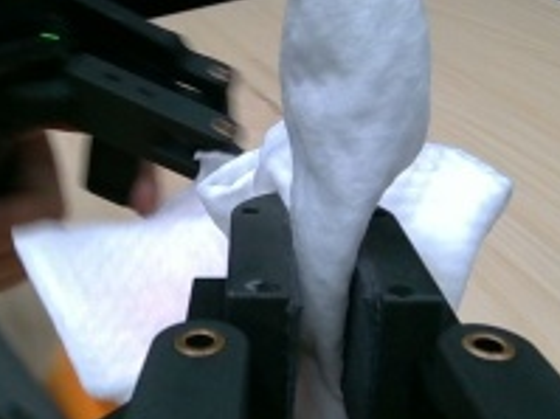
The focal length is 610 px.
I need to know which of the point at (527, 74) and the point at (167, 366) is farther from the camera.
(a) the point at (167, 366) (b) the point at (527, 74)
b
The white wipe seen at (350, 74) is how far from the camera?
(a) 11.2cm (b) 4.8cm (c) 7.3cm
c
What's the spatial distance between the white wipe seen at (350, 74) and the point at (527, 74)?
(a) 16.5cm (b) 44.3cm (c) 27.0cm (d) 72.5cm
b
